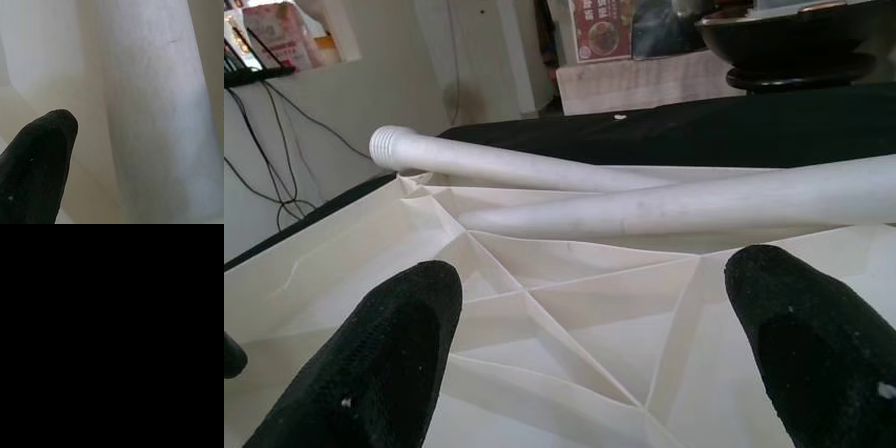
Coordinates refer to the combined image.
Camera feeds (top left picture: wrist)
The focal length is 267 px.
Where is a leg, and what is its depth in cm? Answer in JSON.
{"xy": [153, 83], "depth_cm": 9.4}
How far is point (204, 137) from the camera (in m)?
0.093
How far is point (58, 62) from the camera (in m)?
0.144
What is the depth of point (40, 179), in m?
0.070
